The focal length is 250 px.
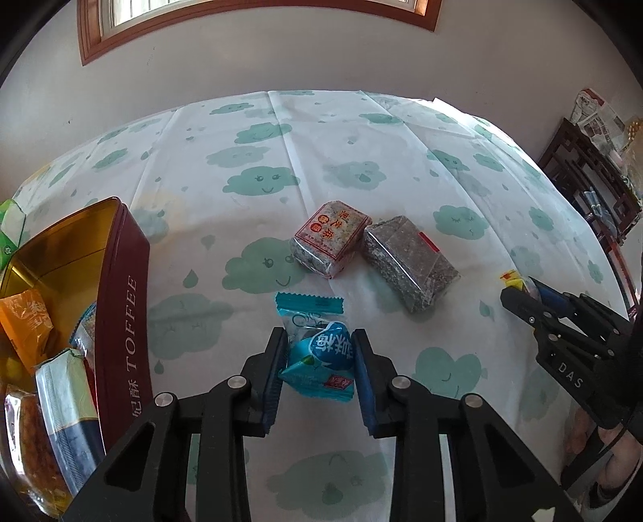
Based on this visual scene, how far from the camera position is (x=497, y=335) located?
0.487 ft

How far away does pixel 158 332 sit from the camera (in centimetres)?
13.1

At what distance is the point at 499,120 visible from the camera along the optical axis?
102.5cm

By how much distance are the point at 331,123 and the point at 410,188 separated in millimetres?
149

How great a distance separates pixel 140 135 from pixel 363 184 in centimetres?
34.5

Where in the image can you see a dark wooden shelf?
(594, 180)

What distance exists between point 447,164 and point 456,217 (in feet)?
0.334

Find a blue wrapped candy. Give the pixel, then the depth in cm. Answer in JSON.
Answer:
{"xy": [321, 355], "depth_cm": 9.7}

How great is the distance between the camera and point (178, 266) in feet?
0.513

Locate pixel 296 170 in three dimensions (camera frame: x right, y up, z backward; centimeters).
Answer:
(-2.2, 9.6, -21.9)

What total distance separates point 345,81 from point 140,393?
1.181 meters

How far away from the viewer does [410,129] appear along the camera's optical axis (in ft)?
0.996

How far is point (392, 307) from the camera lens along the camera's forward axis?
15.5 cm

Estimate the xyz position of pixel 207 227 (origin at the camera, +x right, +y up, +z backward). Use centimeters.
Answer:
(-8.7, 3.6, -17.6)

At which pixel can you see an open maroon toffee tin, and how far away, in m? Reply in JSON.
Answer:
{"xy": [120, 304], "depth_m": 0.104}

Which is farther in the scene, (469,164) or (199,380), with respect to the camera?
(469,164)

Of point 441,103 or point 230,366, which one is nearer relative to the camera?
point 230,366

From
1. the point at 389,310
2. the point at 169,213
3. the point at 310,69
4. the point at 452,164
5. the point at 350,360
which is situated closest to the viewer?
the point at 350,360

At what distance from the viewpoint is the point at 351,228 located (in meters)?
0.155

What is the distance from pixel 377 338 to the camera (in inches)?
5.64
